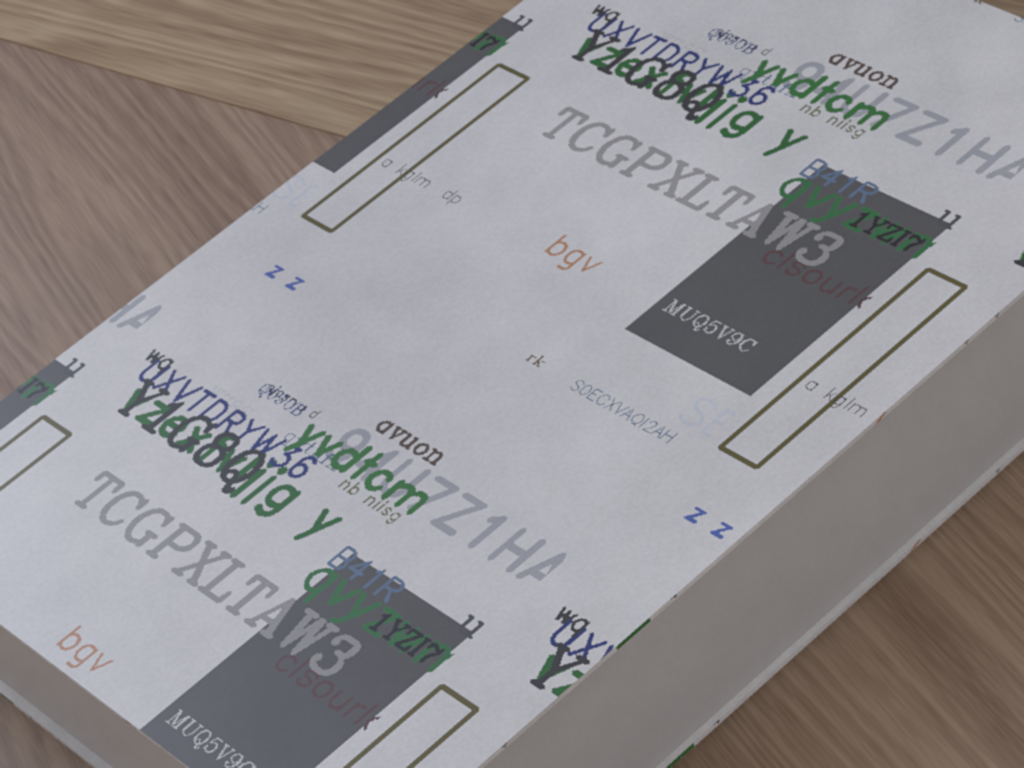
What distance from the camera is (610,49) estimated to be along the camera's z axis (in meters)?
0.720

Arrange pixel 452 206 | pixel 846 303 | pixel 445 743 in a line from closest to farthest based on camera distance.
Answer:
pixel 445 743 < pixel 846 303 < pixel 452 206

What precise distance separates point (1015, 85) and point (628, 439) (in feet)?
0.369

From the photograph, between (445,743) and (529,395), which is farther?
(529,395)

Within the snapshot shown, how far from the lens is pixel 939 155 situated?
0.666 meters

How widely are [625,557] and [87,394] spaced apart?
0.428 feet

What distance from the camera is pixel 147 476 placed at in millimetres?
659

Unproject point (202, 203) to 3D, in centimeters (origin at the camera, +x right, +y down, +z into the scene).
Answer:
(-7.0, -4.1, 77.8)

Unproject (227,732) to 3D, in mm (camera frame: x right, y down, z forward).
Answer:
(-50, 61, 603)

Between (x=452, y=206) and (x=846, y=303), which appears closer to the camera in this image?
(x=846, y=303)

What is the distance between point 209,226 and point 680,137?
0.424 feet

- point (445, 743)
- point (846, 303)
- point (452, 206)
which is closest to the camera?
point (445, 743)

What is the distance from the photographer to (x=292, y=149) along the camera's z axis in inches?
30.86

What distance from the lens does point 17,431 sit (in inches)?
26.75

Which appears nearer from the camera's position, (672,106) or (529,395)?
(529,395)

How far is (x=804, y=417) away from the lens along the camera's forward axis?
62.2 cm

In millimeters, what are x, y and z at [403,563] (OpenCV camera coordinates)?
(-20, 32, 622)

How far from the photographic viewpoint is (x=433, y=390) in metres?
0.655

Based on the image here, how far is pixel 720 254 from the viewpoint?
66.2cm

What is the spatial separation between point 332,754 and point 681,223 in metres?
0.139

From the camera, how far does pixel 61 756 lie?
660 mm

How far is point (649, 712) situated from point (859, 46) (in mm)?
161

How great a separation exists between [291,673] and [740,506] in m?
0.084
